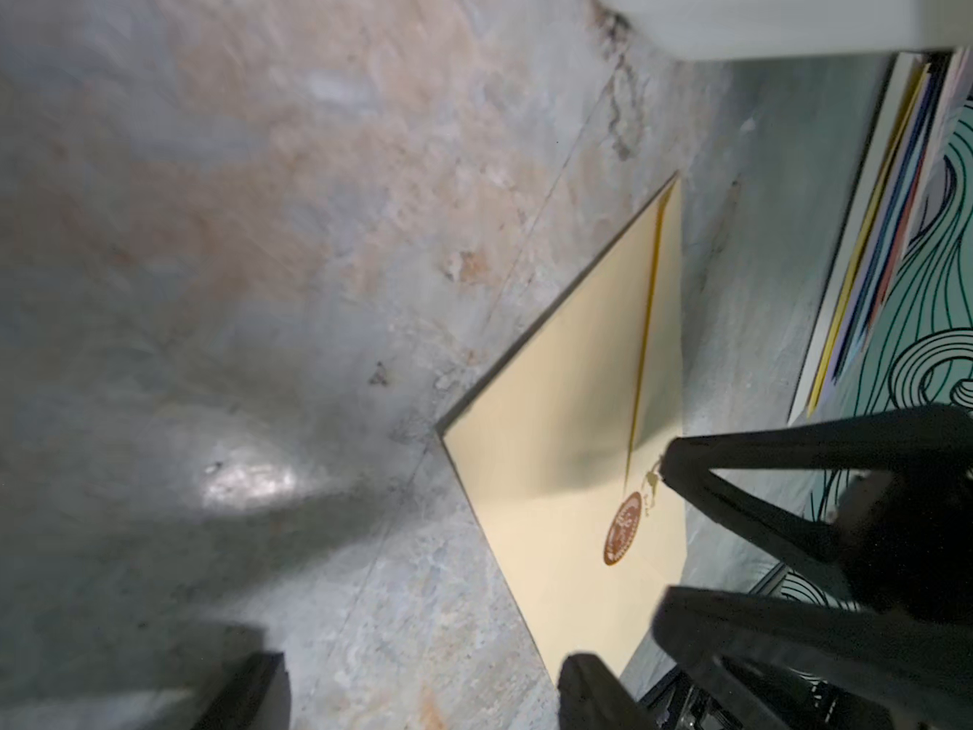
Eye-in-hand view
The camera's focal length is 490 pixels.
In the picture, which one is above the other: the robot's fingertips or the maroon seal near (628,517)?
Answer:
the maroon seal near (628,517)
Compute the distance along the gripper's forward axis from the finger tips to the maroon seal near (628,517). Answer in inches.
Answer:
3.9 in
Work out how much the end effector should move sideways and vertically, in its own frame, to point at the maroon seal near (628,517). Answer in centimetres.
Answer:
8.7 cm to the right / 4.7 cm down
